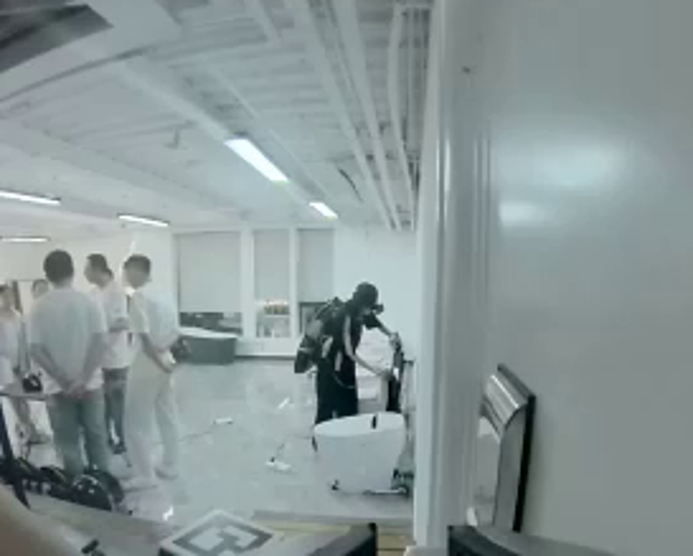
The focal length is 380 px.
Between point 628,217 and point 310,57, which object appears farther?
point 310,57

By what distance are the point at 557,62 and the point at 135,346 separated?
282.4cm

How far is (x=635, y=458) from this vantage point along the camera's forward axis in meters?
0.08

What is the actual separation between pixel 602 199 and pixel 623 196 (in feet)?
0.04

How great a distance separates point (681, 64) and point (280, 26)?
187.2 cm

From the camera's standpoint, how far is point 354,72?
1.79 meters

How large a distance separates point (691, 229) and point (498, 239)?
19.0cm

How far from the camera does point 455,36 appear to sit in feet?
1.09

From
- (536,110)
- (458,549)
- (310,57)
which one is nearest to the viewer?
(458,549)

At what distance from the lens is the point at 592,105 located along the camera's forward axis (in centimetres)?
11.1

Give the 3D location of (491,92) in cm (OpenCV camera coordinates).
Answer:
(10.5, -14.3, 26.8)

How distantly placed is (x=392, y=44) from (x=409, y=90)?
1.882 ft

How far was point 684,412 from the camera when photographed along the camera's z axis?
60 mm

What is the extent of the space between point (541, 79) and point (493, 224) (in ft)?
0.40

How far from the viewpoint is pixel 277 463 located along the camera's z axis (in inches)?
112.03

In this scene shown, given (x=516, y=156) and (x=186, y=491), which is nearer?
(x=516, y=156)

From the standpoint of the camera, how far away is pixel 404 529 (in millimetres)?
1884

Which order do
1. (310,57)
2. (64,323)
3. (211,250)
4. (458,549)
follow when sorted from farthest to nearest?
(211,250) > (64,323) > (310,57) > (458,549)

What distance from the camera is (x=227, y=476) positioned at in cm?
262.2

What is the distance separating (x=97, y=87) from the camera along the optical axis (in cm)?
209.3

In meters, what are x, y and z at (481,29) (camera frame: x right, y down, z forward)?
(0.108, -0.217, 0.293)

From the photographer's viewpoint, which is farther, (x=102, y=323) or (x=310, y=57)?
(x=102, y=323)

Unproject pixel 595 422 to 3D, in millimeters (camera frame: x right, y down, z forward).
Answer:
(79, 45, 101)
